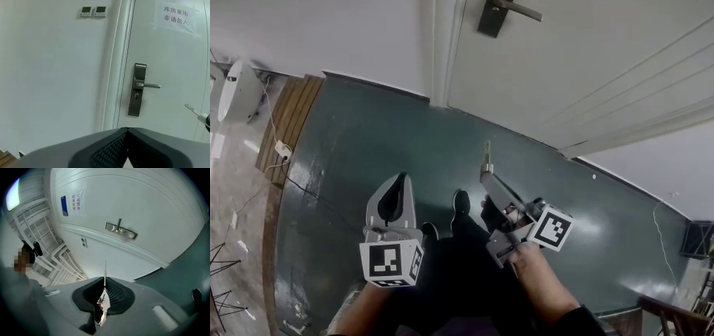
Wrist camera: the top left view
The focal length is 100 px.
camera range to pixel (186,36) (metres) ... 0.50
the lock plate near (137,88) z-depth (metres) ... 0.59
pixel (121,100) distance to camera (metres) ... 0.62
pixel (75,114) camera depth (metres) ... 0.70
